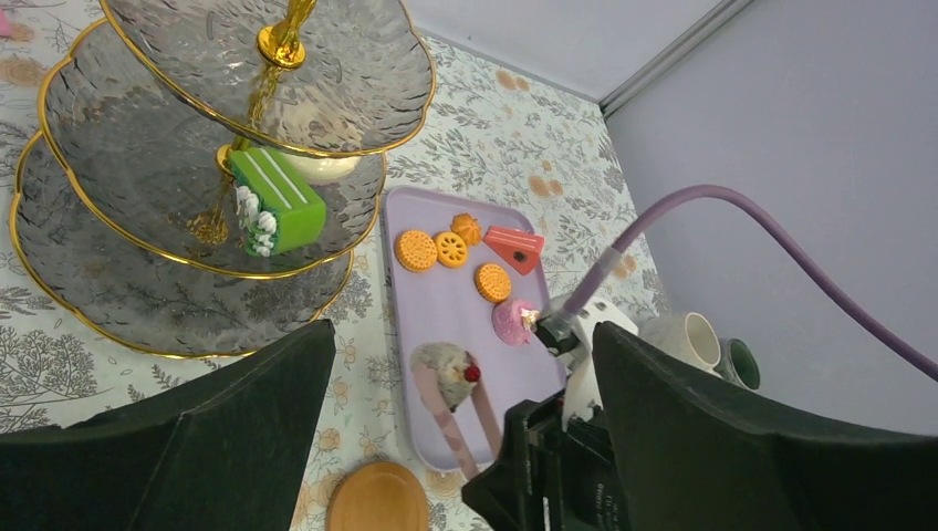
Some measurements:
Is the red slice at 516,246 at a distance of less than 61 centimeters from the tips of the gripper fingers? yes
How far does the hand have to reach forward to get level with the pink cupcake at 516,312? The forward distance from the fingertips along the gripper's axis to the pink cupcake at 516,312 is 22.9 centimeters.
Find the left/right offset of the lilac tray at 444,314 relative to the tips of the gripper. To be in line with the lilac tray at 444,314, the fingertips should slide 2.7 centimeters to the left.
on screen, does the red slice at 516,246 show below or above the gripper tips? In the frame, the red slice at 516,246 is above the gripper tips.
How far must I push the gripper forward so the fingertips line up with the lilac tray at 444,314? Moving straight along its axis, the tool tip reaches the level of the lilac tray at 444,314 after 21.4 centimeters.
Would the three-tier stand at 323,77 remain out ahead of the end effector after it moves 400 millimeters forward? no
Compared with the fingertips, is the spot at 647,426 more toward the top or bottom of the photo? The spot at 647,426 is closer to the bottom edge than the fingertips.
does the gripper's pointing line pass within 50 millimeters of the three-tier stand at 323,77 no
